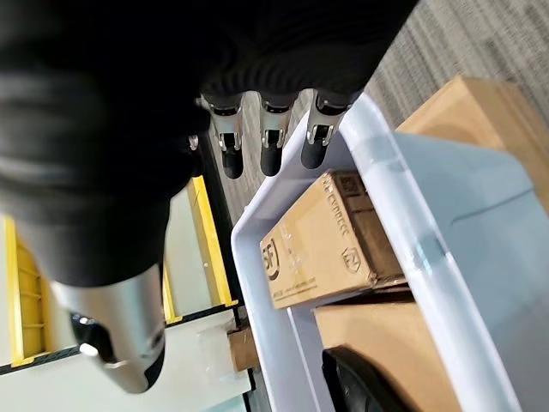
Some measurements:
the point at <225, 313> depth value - 147.4 centimetres
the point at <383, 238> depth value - 27.5 centimetres
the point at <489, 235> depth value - 23.1 centimetres
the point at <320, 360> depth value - 47.3 centimetres
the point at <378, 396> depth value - 28.8 centimetres
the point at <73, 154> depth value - 4.8 centimetres
